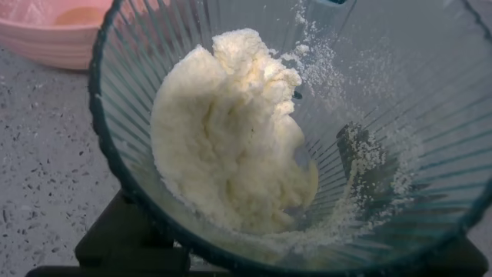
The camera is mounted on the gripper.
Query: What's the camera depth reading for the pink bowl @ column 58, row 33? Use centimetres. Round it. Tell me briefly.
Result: 13 centimeters or so.
